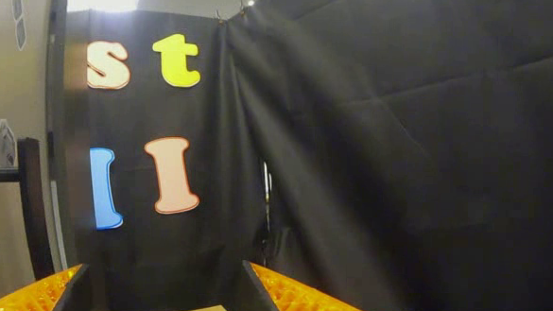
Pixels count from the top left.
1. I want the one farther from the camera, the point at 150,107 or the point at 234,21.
The point at 234,21 lies farther out.
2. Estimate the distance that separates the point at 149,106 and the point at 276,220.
About 68.2 centimeters apart.
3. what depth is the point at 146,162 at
Maybe 97.3 centimeters.
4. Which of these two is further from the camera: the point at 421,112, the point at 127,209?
The point at 127,209 is the more distant one.
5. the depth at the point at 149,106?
I'd estimate 101.0 centimeters.
